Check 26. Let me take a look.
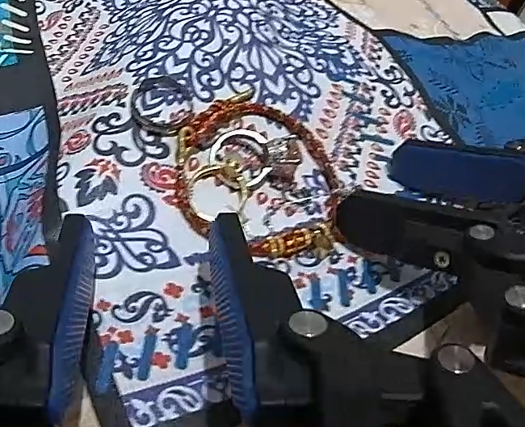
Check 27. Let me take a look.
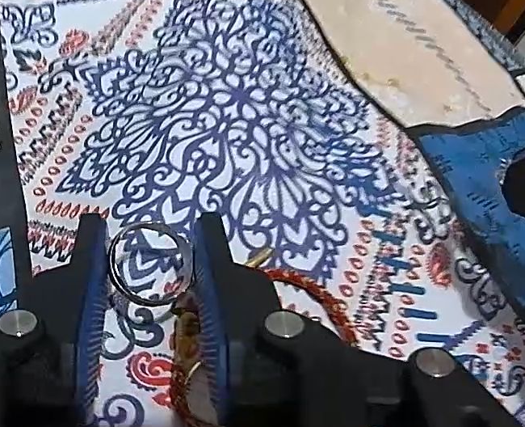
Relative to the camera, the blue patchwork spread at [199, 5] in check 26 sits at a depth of 7.8 inches.
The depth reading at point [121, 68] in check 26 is 7.1 inches.
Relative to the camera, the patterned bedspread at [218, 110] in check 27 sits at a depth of 6.6 inches.
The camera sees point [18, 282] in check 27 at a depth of 5.8 inches.
